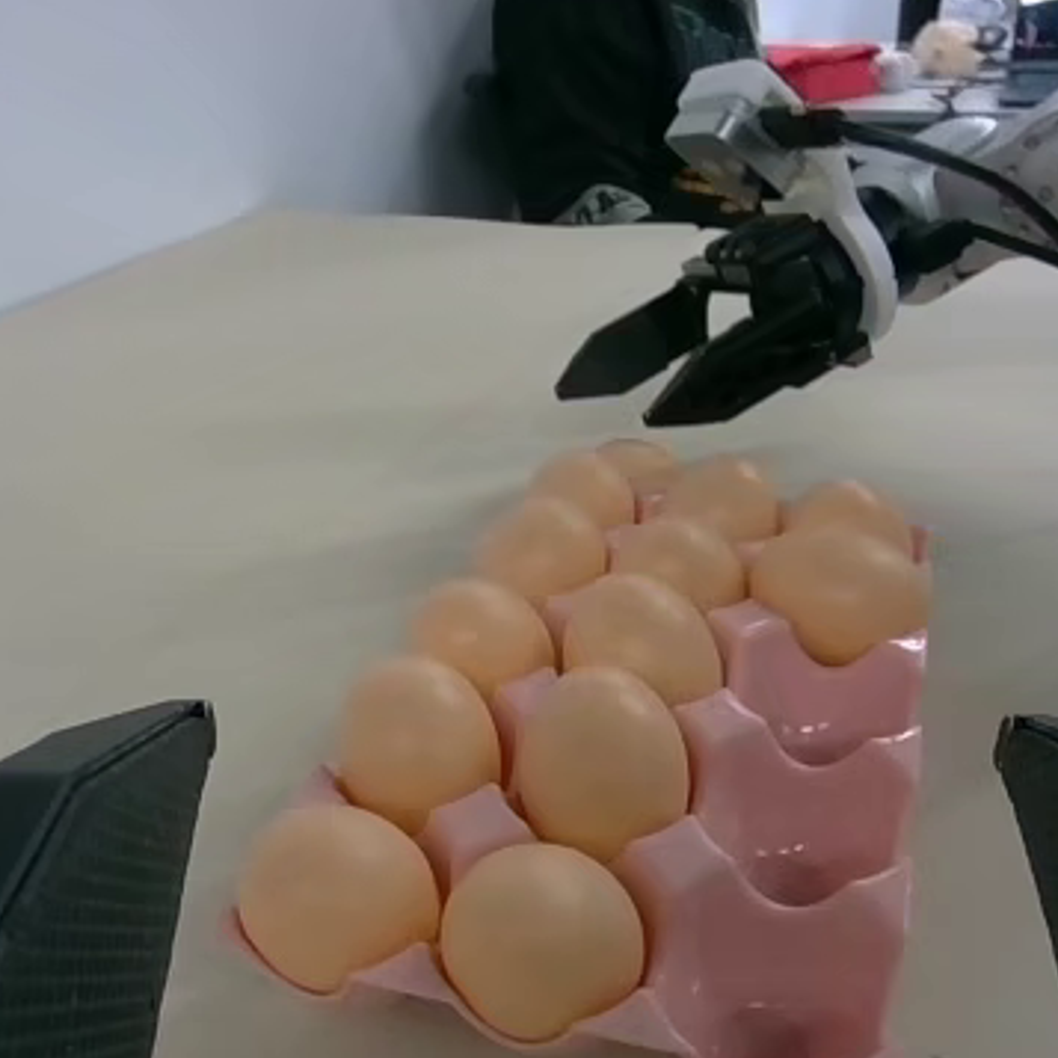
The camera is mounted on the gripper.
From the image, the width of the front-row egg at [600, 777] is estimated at 38 mm.
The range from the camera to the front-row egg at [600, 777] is 252 mm.
